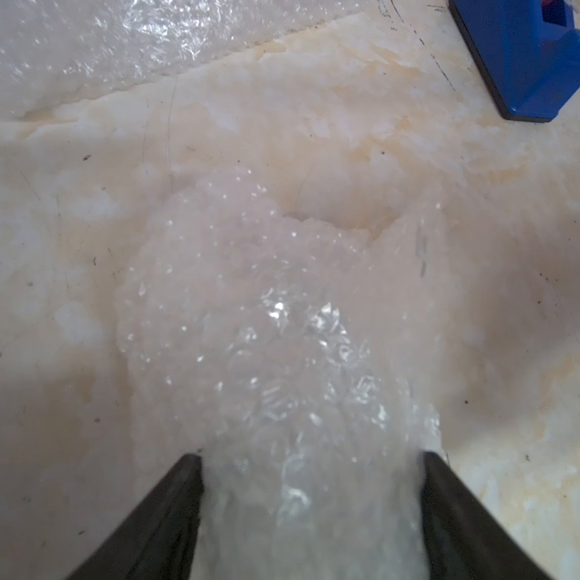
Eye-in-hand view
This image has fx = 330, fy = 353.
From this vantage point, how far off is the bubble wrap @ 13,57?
0.132 m
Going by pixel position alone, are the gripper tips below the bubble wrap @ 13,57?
yes
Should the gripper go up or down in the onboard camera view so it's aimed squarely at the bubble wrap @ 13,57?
up
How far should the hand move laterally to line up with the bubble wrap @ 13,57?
left: 0.119 m
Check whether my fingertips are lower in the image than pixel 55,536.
no
